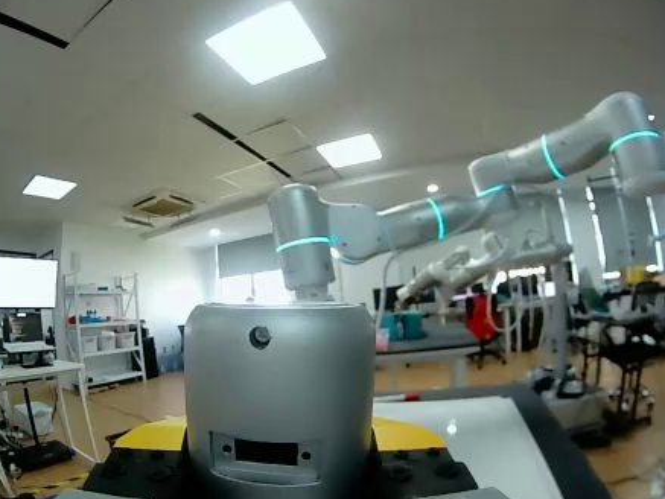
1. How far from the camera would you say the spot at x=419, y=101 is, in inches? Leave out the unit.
102.9
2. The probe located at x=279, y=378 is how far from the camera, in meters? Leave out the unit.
0.072
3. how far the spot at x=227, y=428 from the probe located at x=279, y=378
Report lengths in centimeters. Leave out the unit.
2.0
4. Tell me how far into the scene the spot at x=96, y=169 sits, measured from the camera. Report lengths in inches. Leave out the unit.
105.7
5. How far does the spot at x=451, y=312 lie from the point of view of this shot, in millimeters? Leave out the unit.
4685
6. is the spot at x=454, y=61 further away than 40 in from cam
Yes.
